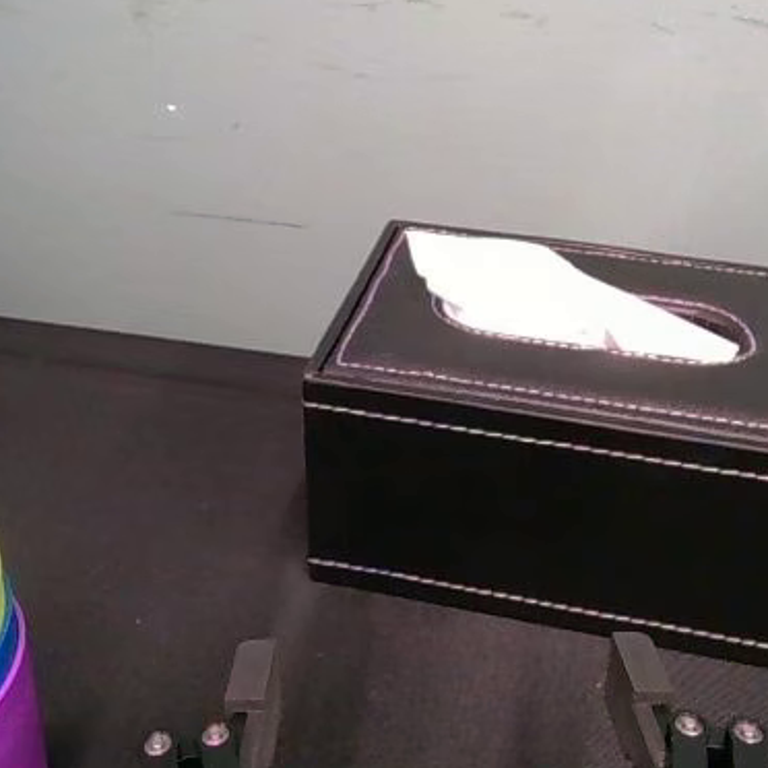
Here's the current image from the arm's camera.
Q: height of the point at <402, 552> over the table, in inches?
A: It's 1.0 in up.
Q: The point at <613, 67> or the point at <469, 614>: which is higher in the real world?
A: It's the point at <613, 67>.
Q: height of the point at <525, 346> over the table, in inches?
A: It's 3.8 in up.
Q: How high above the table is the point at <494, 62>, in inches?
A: It's 4.0 in up.
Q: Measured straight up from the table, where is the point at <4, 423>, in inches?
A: It's 0.0 in up.
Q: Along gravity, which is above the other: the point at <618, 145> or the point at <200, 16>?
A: It's the point at <200, 16>.
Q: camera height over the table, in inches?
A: The camera is at 9.4 in.
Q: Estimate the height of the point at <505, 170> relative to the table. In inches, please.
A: Its height is 1.1 in.
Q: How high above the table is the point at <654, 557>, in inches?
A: Its height is 1.8 in.
